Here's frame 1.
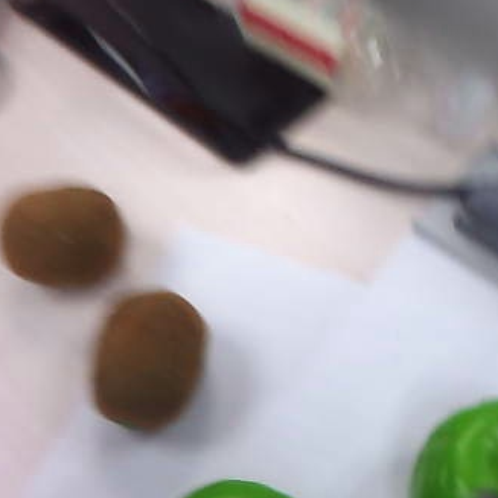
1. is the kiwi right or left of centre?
Left
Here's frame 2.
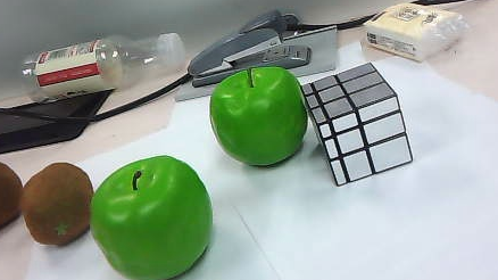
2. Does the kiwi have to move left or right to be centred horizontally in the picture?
Right
